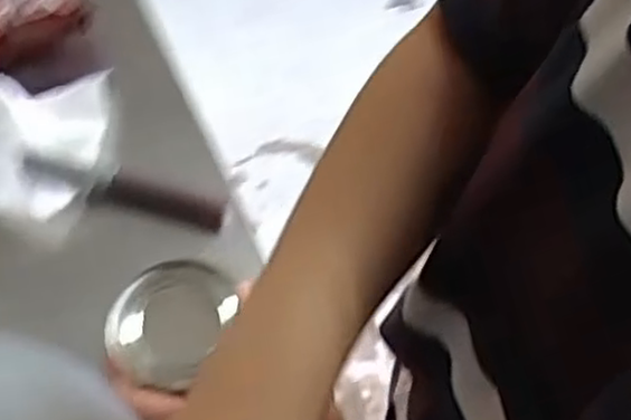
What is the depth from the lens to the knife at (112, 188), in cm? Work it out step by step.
Edge pixels: (24, 167), (224, 217)
Real size across the line of sight ~ 15.0 cm
Size in pixels = sqrt((224 - 24)**2 + (217 - 167)**2) = 206 px
Focal length ~ 840 px
Depth = focal length * real size / size in pixels = 840 * 15.0 / 206 = 61.2 cm
